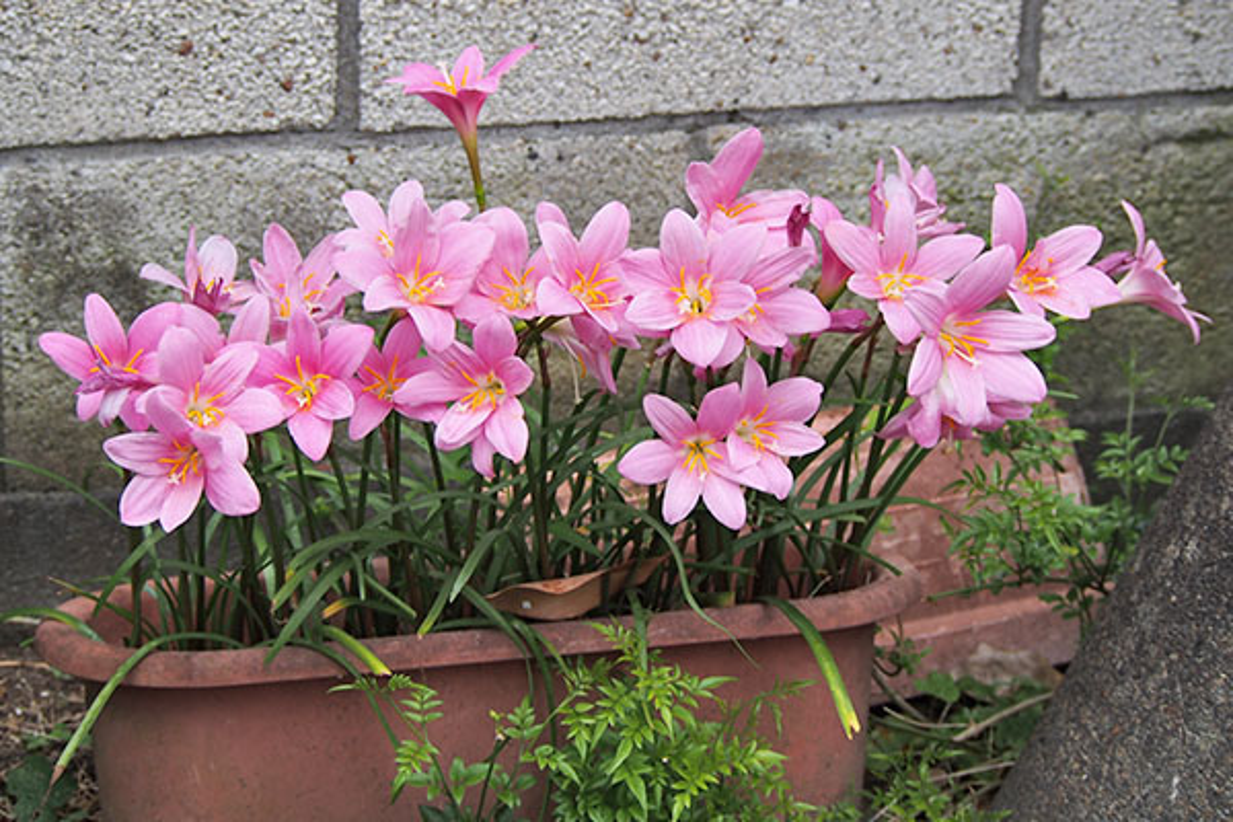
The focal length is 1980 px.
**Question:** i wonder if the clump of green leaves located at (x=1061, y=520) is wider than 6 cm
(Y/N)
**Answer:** Y

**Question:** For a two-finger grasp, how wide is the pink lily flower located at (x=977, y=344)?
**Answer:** 7.8 cm

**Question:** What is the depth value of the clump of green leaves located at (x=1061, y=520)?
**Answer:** 115.5 cm

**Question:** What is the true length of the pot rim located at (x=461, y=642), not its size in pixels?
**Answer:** 43.3 cm

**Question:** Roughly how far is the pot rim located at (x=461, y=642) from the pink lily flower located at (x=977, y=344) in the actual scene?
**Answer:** 29.3 cm

